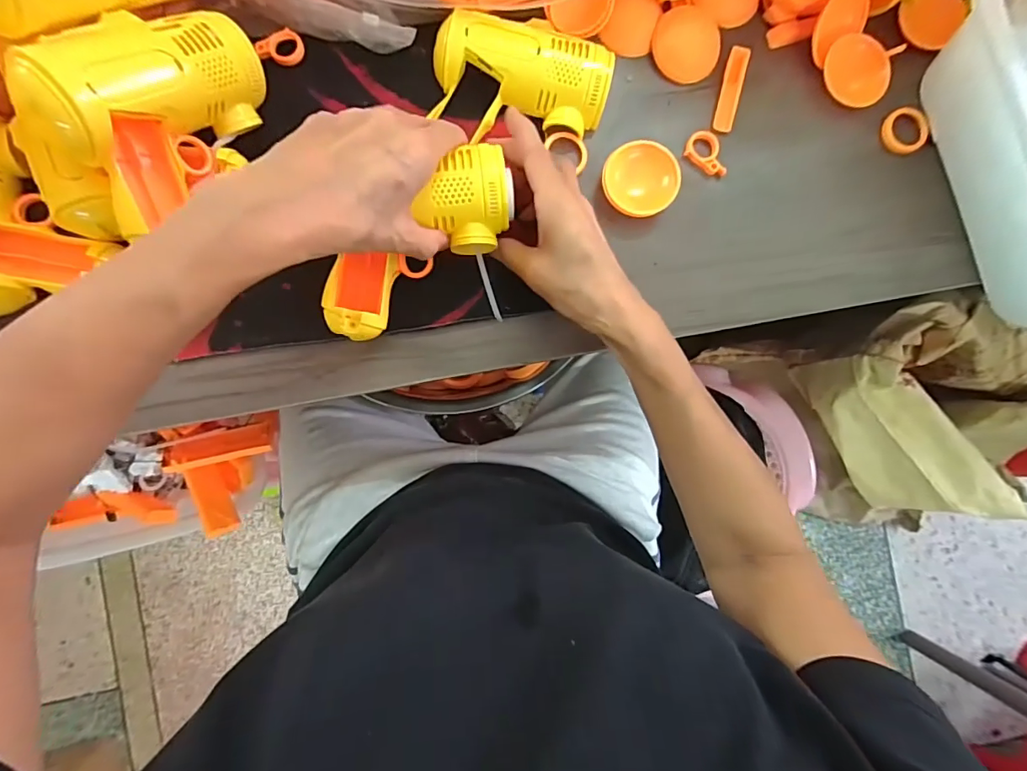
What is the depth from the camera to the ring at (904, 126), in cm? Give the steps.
Opposite edges: (879, 131), (930, 131)
True size parallel to the image plane ~ 4.1 cm
Size in the image = 930 - 879 = 51 px
Focal length ~ 480 px
Distance from the camera = focal length * true size / size in the image = 480 * 4.1 / 51 = 38.6 cm
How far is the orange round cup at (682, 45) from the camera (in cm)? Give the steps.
Opposite edges: (685, 4), (685, 85)
True size parallel to the image plane ~ 6.3 cm
Size in the image = 85 - 4 = 81 px
Distance from the camera = focal length * true size / size in the image = 480 * 6.3 / 81 = 37.3 cm
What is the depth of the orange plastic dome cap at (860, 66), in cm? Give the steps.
Opposite edges: (856, 33), (856, 109)
True size parallel to the image plane ~ 5.9 cm
Size in the image = 109 - 33 = 76 px
Distance from the camera = focal length * true size / size in the image = 480 * 5.9 / 76 = 37.3 cm
